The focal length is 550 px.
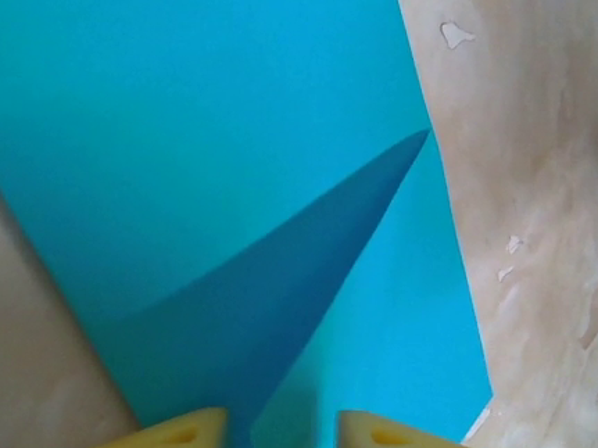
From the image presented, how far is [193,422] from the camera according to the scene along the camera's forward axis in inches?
3.26

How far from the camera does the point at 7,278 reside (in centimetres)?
7.4

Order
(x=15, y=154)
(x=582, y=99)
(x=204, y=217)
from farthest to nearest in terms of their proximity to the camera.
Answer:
(x=582, y=99)
(x=204, y=217)
(x=15, y=154)

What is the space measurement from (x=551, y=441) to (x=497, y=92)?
0.146 metres

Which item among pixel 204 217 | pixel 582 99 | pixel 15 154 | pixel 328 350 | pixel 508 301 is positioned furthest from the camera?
pixel 582 99

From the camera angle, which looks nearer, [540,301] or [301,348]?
[301,348]

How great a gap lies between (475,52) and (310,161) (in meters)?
0.072

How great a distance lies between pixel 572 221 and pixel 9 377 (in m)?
0.205

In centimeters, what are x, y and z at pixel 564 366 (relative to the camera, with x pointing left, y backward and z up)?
(-10.8, -22.4, -5.8)

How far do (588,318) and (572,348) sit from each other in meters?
0.019

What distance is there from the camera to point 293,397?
112 millimetres

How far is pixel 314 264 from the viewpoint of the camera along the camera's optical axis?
0.116 m

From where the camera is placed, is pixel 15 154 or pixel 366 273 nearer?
pixel 15 154

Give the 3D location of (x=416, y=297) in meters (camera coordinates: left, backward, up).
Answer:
(-0.031, -0.144, -0.019)

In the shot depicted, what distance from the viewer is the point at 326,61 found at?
0.114 m

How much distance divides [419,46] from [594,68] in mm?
120

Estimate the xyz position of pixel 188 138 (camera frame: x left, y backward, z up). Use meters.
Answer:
(0.019, -0.092, 0.015)

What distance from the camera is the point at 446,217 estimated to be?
150 millimetres

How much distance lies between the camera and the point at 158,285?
0.296 feet

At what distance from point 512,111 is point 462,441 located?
0.104m

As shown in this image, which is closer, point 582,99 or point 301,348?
point 301,348

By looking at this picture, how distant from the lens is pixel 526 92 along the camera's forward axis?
0.179 meters

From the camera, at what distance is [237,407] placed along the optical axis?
10.3 centimetres
